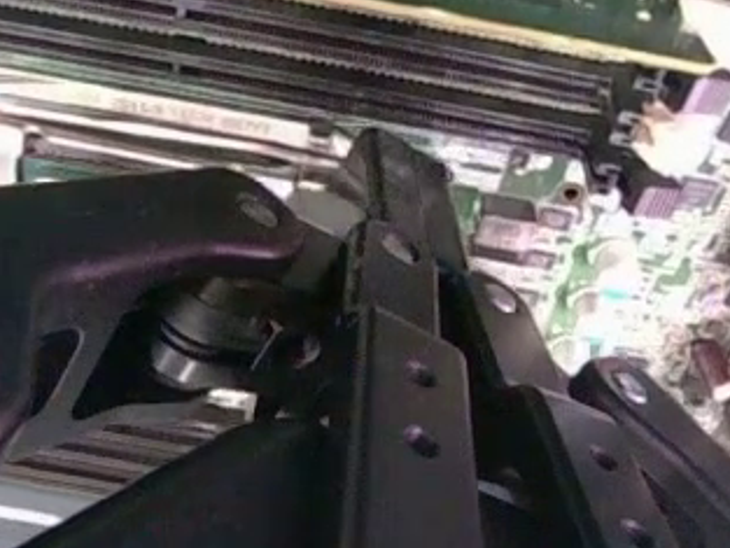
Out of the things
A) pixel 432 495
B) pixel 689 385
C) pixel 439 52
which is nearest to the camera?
pixel 432 495

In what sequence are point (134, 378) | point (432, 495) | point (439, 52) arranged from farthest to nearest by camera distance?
point (439, 52)
point (134, 378)
point (432, 495)

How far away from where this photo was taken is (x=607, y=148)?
15.4 centimetres

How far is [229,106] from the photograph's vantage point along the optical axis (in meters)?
0.164

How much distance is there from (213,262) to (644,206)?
0.079m

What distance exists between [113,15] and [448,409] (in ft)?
0.318

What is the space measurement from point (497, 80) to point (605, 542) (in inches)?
3.55

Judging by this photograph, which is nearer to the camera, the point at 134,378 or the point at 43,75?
the point at 134,378

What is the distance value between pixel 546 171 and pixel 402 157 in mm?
34

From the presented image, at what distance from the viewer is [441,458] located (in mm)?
82

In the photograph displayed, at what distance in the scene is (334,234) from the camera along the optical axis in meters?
0.127

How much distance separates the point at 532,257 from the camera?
18.2 cm

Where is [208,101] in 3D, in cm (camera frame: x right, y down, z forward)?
(-2.8, -3.1, 16.4)

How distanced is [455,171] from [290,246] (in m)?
0.066

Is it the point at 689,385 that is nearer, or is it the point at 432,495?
the point at 432,495

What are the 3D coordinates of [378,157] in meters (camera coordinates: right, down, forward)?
(0.002, -0.018, 0.146)

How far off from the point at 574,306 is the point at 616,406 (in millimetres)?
78

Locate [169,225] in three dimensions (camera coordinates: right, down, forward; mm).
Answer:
(-22, -5, 101)

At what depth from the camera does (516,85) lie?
15.4 cm

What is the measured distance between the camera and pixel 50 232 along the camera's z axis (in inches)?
3.51

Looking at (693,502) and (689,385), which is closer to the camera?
(693,502)

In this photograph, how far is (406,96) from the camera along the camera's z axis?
157mm

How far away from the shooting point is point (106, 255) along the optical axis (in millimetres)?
90
